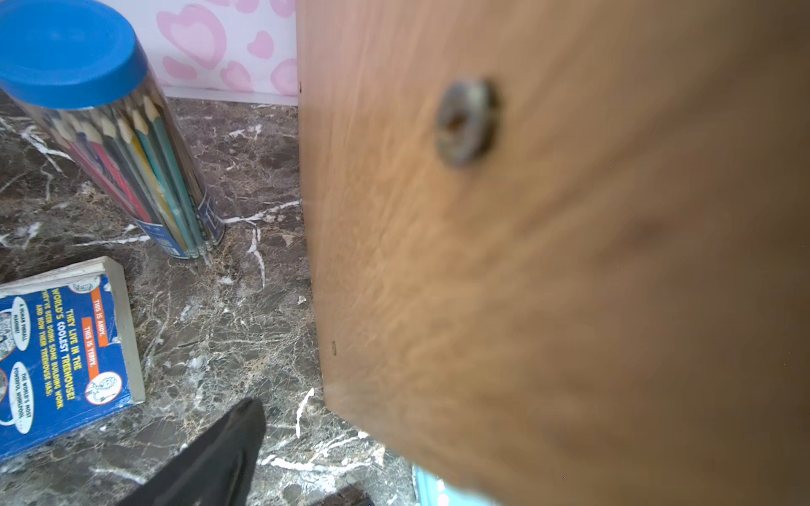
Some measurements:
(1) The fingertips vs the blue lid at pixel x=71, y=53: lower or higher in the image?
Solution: lower
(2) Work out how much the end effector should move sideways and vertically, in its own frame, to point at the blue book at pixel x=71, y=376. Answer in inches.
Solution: 10.4 inches left, then 4.0 inches down
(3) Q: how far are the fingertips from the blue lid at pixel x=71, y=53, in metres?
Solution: 0.228 metres
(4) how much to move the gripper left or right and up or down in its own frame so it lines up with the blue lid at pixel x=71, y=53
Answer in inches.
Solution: 6.6 inches left, then 4.3 inches up
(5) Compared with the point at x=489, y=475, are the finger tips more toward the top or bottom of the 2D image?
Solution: top
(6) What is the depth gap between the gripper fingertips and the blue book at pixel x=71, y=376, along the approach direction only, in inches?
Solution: 3.9 inches
